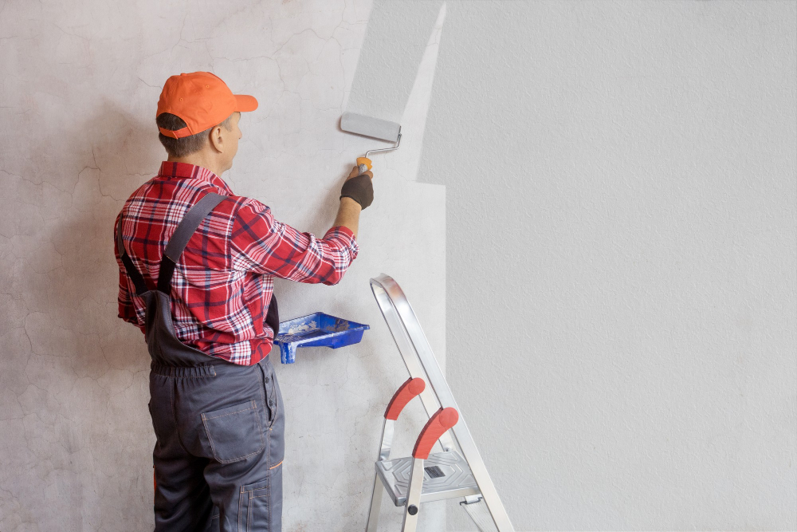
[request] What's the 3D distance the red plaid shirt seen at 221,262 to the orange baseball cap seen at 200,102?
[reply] roughly 0.38 metres
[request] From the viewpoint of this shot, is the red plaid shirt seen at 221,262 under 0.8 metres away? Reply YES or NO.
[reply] NO
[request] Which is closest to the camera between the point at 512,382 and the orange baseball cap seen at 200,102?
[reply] the orange baseball cap seen at 200,102
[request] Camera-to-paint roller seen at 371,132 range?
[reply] roughly 2.01 metres
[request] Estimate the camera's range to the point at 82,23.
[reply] roughly 2.01 metres
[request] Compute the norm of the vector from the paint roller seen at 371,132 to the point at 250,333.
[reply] roughly 0.69 metres
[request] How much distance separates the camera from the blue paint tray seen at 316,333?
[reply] roughly 2.02 metres
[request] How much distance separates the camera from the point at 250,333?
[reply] roughly 1.70 metres
